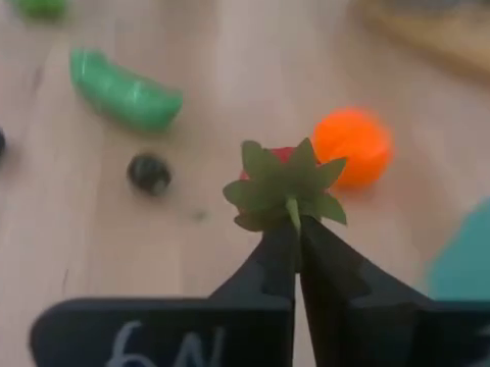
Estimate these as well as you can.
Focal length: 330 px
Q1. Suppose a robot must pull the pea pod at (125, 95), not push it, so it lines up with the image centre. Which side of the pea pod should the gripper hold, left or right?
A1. Right.

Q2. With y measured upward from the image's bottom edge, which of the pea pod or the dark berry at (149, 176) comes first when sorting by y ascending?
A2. The dark berry.

